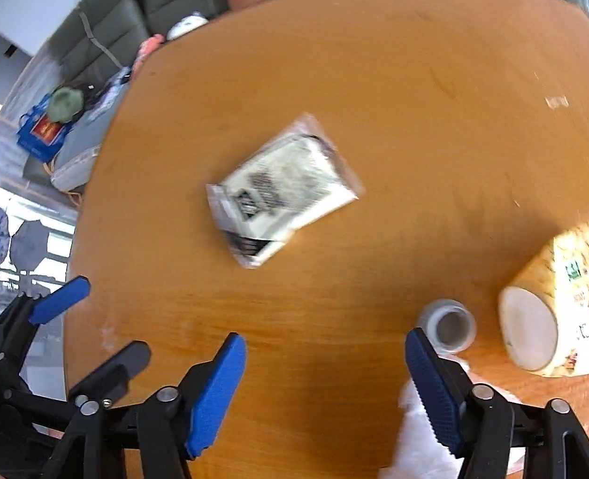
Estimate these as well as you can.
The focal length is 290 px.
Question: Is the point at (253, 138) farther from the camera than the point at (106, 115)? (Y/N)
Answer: N

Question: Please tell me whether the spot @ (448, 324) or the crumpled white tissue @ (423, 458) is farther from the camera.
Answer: The spot @ (448, 324)

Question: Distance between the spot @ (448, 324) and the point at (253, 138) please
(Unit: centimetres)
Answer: Approximately 19.0 cm

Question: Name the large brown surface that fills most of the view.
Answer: a wooden tabletop

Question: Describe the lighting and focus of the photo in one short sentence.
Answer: The lighting is moderate with a soft sheen on the table, and the image is slightly soft.

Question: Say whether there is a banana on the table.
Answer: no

